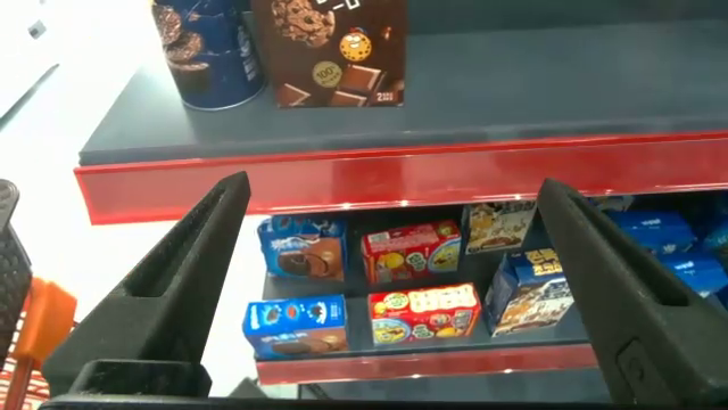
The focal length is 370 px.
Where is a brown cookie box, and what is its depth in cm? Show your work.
Position in the image: (330, 51)
Opposite edges: (259, 54), (405, 54)
Span in the image = 405 − 259 = 146 px
Actual span ≈ 9.1 cm
Depth = focal length × actual span / span in the image = 370 × 9.1 / 146 = 23.1 cm
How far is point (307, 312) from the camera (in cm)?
48.0
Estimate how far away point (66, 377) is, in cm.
6.4
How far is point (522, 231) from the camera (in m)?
0.58
